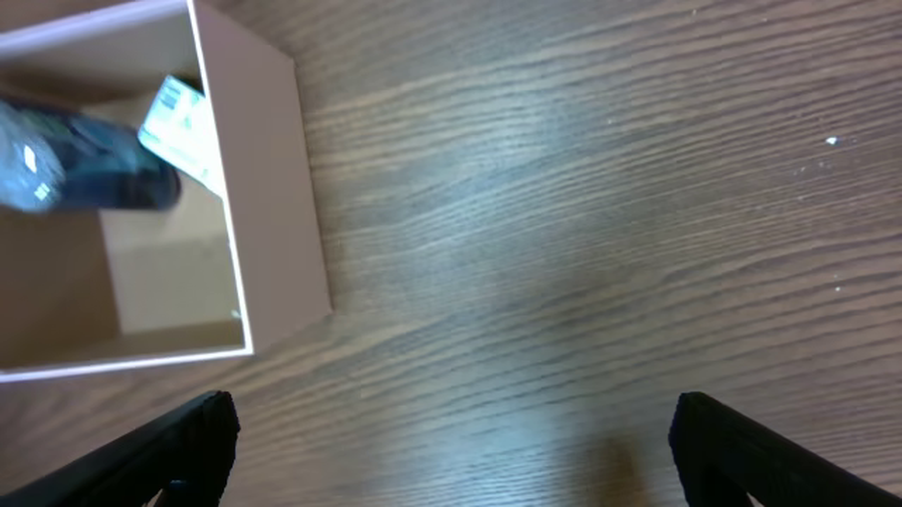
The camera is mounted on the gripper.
- remaining end effector advance to the box @ x=138, y=289 (centimeters): 24
- lateral gap from the gripper to the box @ x=138, y=289 (centimeters): left by 25
